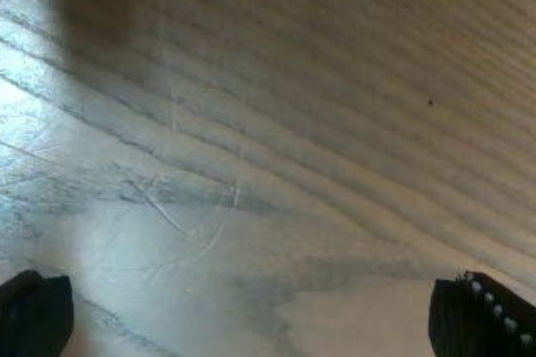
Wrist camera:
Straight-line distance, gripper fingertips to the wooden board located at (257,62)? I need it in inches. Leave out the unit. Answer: 3
